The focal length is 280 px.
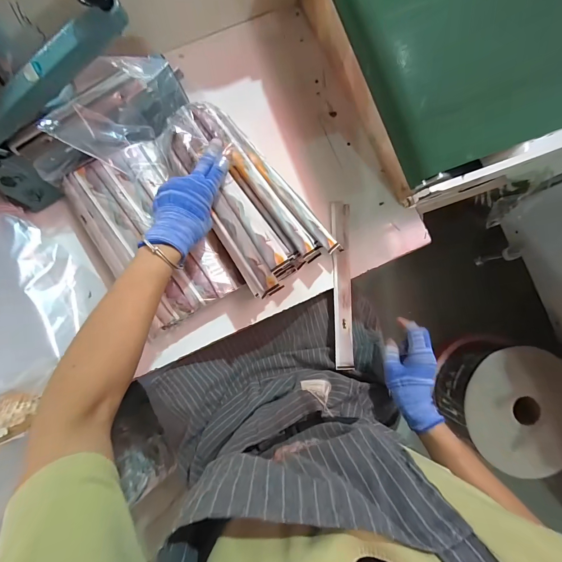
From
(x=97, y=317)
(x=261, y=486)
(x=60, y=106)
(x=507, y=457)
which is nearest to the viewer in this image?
(x=261, y=486)

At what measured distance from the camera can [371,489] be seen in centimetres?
19.5

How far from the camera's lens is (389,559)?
15.3 cm

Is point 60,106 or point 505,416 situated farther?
point 505,416

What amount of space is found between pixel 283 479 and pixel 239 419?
0.277 metres

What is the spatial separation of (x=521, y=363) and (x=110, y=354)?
3.036 ft

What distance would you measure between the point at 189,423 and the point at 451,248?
41.18 inches

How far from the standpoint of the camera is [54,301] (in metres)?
0.435

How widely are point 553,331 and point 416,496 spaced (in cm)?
102.2

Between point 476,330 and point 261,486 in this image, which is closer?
point 261,486

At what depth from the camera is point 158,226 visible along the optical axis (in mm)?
336

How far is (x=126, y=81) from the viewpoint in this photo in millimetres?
404

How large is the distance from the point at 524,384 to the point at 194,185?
92.2 cm

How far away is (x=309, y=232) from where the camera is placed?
42.5cm

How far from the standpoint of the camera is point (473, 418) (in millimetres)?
733

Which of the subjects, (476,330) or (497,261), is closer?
(497,261)

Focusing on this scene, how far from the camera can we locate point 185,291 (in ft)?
1.361

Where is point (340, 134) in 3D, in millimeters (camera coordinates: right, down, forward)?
(106, -263, 506)

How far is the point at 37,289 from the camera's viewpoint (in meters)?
0.426

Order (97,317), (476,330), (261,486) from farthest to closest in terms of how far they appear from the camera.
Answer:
(476,330)
(97,317)
(261,486)

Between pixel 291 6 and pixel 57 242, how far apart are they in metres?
0.586

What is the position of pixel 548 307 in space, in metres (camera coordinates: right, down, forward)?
(0.807, 0.079, 0.850)

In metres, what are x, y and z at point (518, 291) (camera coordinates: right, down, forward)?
(0.777, 0.036, 0.920)
